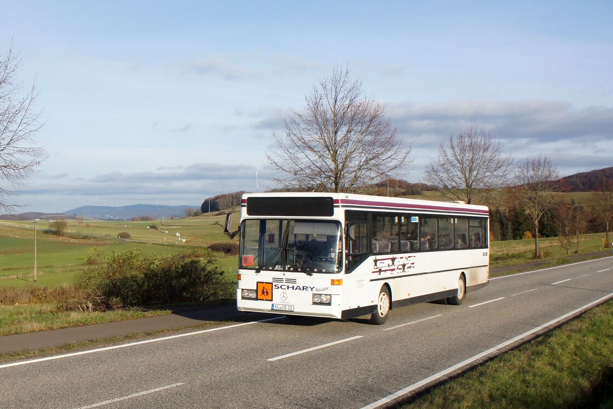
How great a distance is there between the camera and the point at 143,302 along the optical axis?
16.6m

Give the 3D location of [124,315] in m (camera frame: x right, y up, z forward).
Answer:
(-4.14, -2.53, 13.31)

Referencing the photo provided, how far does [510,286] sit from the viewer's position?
23.1m

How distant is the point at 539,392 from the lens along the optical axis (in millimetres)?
7109

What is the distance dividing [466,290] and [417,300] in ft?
12.8

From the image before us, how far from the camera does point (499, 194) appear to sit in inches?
1333

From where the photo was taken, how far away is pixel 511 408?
6.39m

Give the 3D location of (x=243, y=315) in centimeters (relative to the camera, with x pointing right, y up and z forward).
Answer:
(-153, -268, 1411)

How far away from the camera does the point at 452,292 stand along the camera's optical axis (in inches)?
656

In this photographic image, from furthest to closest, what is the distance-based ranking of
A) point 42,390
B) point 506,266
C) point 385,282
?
1. point 506,266
2. point 385,282
3. point 42,390

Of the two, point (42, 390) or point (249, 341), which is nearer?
point (42, 390)

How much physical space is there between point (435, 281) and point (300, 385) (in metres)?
8.68

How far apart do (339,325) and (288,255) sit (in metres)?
2.39

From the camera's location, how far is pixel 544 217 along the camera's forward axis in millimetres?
72510

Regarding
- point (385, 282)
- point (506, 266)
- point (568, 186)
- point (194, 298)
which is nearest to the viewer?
point (385, 282)

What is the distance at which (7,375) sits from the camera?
316 inches

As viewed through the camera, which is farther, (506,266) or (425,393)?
(506,266)

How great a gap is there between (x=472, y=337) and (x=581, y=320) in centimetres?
301

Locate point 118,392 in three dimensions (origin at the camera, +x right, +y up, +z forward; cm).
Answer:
(-229, -229, 716)

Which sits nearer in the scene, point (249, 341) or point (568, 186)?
point (249, 341)

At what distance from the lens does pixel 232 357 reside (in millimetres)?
9372

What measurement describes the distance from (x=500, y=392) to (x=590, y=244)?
7080cm

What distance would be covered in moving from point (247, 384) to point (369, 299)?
16.9ft
